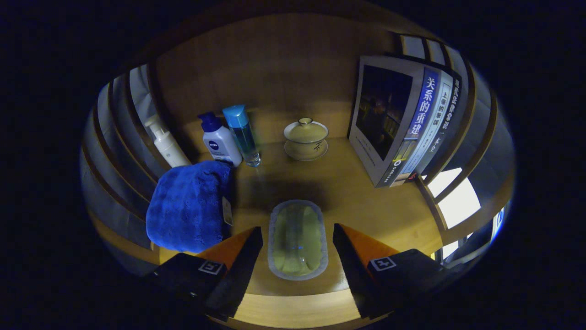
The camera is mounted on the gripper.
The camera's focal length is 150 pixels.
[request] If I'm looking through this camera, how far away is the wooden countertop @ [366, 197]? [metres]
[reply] 0.243 m
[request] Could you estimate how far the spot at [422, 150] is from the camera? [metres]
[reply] 0.172 m
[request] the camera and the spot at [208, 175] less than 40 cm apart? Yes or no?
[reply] yes
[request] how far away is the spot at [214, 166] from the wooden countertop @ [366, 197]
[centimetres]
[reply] 26.7 cm
